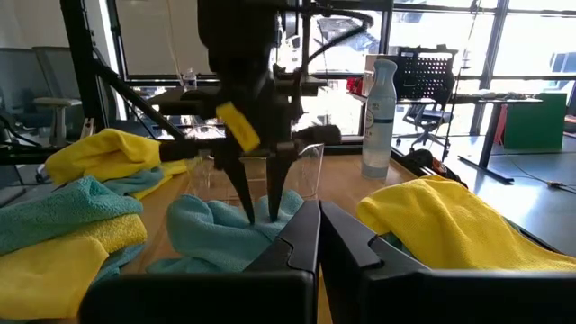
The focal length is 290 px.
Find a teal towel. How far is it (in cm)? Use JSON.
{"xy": [37, 220], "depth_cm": 31.6}
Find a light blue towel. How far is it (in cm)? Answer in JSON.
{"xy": [145, 179], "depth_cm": 52.8}
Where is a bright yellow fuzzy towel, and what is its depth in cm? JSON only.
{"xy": [49, 270], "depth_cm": 28.3}
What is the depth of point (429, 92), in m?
2.34
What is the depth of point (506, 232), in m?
0.32
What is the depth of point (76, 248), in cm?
30.5
